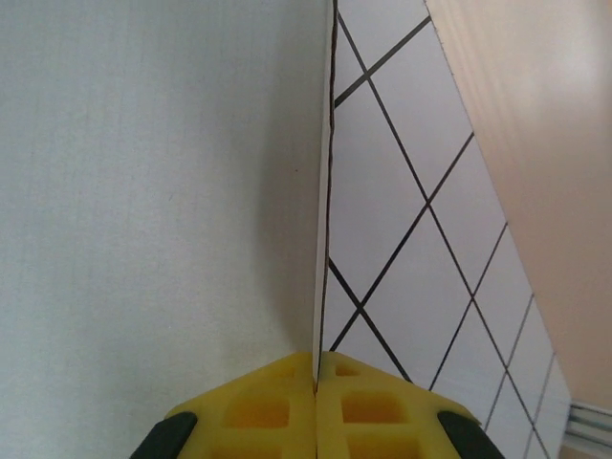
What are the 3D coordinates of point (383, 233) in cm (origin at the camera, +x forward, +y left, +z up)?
(23.8, -4.9, 0.0)

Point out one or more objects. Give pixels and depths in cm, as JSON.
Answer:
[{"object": "card", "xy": [153, 173], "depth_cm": 14.6}]

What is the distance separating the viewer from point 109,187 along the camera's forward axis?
136 millimetres

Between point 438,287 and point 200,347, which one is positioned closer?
point 200,347

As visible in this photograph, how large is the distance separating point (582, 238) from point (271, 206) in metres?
0.299

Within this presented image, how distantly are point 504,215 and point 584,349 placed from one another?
197mm

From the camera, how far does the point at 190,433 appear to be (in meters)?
0.058

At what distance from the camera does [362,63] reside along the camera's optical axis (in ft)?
0.751

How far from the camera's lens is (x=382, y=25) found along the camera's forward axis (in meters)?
0.242

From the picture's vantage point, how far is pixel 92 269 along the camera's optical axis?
0.432 ft

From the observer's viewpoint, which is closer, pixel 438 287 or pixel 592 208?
pixel 438 287

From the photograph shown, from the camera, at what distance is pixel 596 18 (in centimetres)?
22.9

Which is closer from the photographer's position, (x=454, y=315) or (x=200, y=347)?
(x=200, y=347)

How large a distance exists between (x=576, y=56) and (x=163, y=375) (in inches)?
12.06

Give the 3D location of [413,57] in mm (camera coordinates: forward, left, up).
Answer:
(264, -76, 124)

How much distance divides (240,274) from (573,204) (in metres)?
0.294

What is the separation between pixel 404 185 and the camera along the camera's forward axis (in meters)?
0.254

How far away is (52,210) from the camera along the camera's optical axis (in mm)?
124
